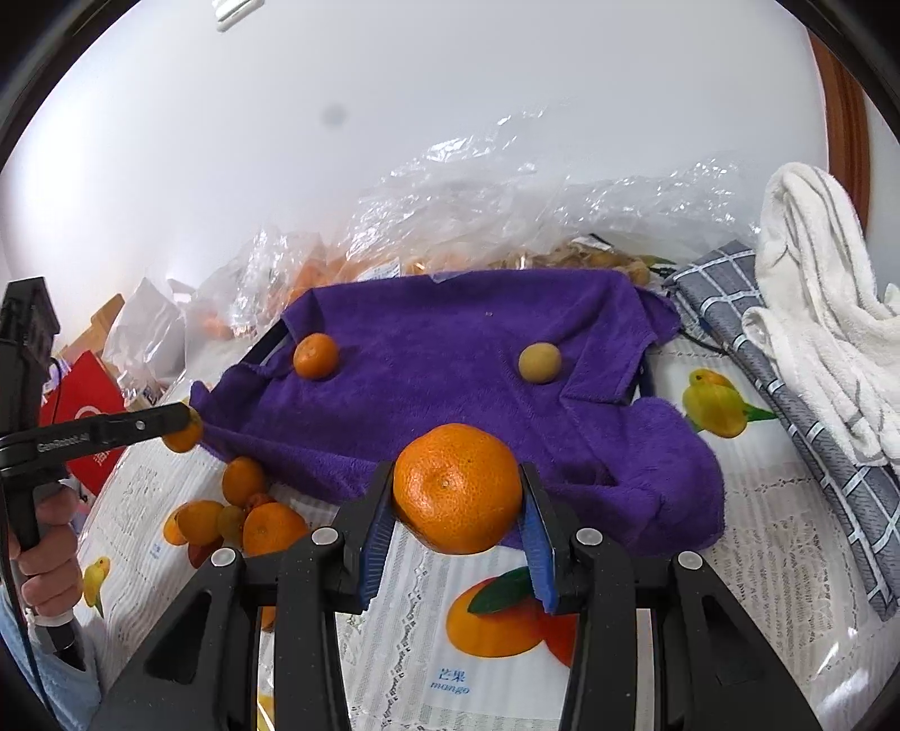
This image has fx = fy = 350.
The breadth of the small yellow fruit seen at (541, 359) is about three centimetres.
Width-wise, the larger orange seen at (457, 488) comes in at four centimetres.
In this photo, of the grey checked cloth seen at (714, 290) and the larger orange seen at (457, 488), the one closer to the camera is the larger orange.
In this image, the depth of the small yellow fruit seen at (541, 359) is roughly twenty-one centimetres.
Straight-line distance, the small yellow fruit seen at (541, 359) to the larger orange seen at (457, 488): fourteen centimetres.
